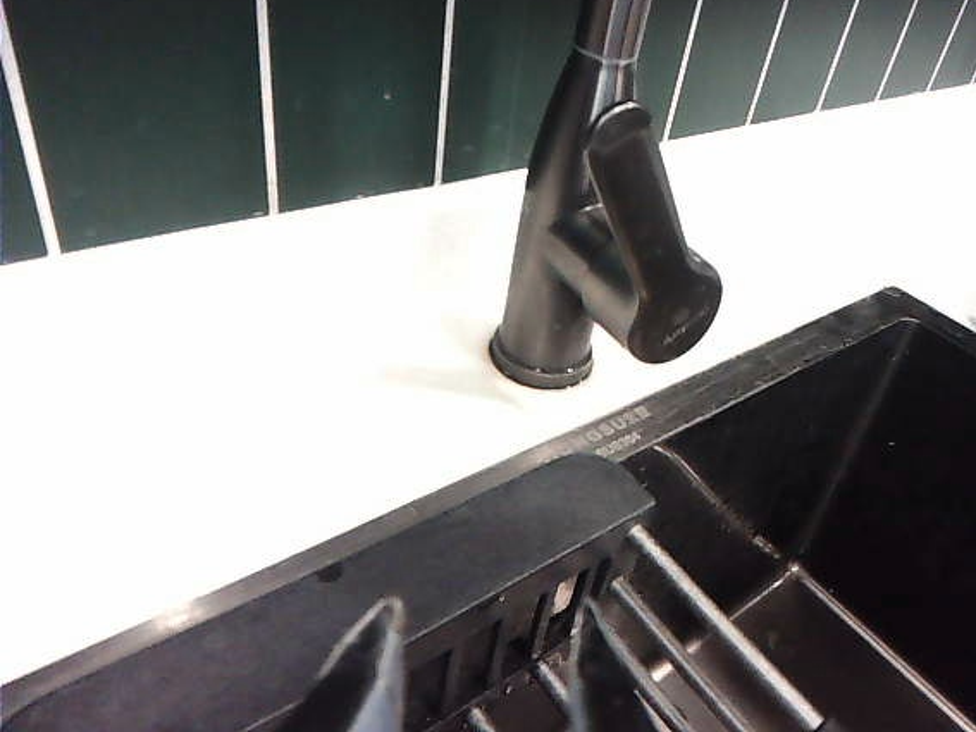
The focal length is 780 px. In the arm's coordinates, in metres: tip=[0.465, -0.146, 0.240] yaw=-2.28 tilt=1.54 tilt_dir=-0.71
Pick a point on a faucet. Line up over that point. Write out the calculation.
Faucet: at (603, 257)
Where the gripper would land: below the image
Gap right in the image: about 0.025 m
Gap up in the image: about 0.192 m
Image right, in the arm's axes = (cos(yaw), sin(yaw)) = (cos(-2.28), sin(-2.28)) = (-0.651, -0.759)
Image up, in the arm's axes = (-sin(yaw), cos(yaw)) = (0.759, -0.651)
Move = gap right * image right + gap up * image up = 0.025 * (-0.651, -0.759) + 0.192 * (0.759, -0.651) = (0.129, -0.144) m
Goal = tip + move = (0.465, -0.146) + (0.129, -0.144) = (0.594, -0.290) m
Length of the move = sqrt(0.129^2 + (-0.144)^2) = 0.193 m
Already lined up (within 0.02 m)? 0.193 >= 0.02, so no
